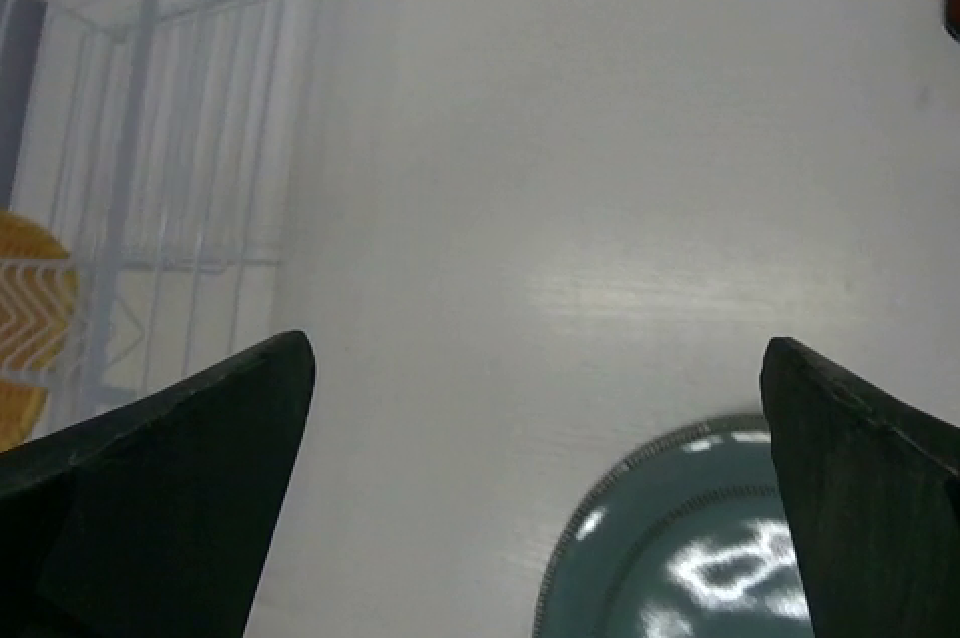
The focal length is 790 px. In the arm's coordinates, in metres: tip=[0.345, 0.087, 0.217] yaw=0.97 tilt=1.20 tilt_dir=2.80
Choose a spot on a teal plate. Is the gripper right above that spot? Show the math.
Teal plate: pixel (673, 630)
Spot straight below the gripper: (832, 401)
Offset right in the image ~ -0.072 m
Offset up in the image ~ -0.092 m
Image right, in the arm's axes = (cos(yaw), sin(yaw)) = (cos(0.97), sin(0.97)) = (0.565, 0.825)
Image up, in the arm's axes = (-sin(yaw), cos(yaw)) = (-0.825, 0.565)
Move = offset right * image right + offset up * image up = -0.072 * (0.565, 0.825) + (-0.092) * (-0.825, 0.565) = (0.035, -0.111) m
New position = tip + move = (0.345, 0.087) + (0.035, -0.111) = (0.380, -0.024) m
Distance to move = sqrt(0.035**2 + (-0.111)**2) = 0.116 m
Lined up (within 0.02 m)? 0.116 >= 0.02, so no
